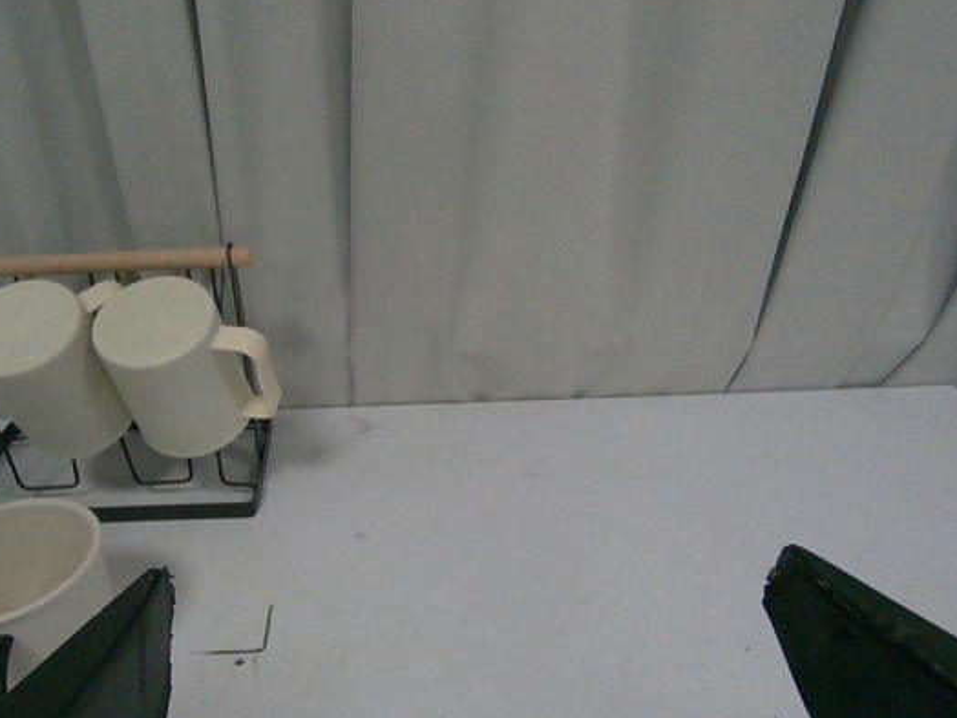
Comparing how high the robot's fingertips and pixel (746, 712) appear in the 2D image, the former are higher.
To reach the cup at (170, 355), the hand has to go left.
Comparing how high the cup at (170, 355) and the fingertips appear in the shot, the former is higher.
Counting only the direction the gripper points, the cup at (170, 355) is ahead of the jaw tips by 0.302 metres.
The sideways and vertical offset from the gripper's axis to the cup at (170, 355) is 0.130 metres to the left and 0.113 metres down.
